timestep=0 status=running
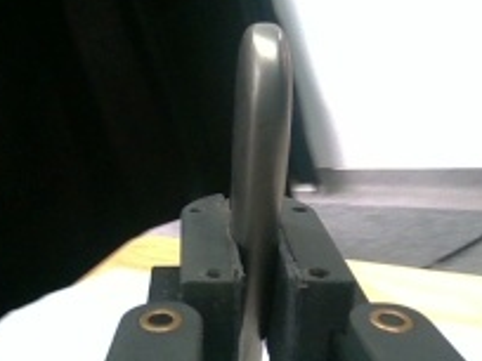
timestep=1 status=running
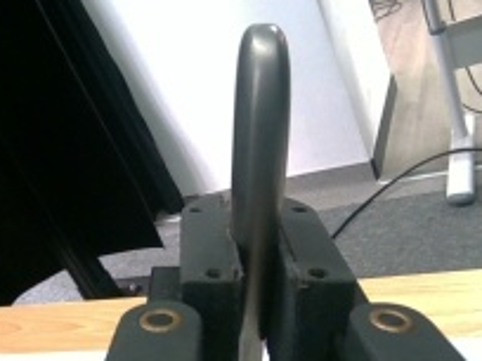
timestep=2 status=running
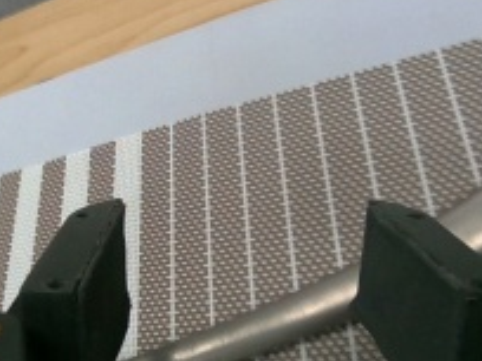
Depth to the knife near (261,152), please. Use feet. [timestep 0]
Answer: About 0.3 ft
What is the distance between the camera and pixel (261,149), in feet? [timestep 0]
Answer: About 0.3 ft
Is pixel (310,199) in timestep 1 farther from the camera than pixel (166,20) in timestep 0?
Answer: Yes
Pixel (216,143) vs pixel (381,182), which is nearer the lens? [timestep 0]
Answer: Pixel (216,143)
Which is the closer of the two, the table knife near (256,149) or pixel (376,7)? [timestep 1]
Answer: The table knife near (256,149)
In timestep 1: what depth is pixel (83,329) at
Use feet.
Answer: About 1.6 ft
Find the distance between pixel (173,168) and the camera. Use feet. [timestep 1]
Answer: About 6.7 ft
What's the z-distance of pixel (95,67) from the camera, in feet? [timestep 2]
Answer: About 0.7 ft
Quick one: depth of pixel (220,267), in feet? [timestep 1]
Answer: About 0.3 ft
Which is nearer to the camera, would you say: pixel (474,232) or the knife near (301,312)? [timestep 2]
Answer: Pixel (474,232)
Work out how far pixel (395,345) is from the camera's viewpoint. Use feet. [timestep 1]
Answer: About 0.2 ft
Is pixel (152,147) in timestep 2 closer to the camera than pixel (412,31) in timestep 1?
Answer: Yes
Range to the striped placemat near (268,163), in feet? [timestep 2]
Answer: About 0.5 ft
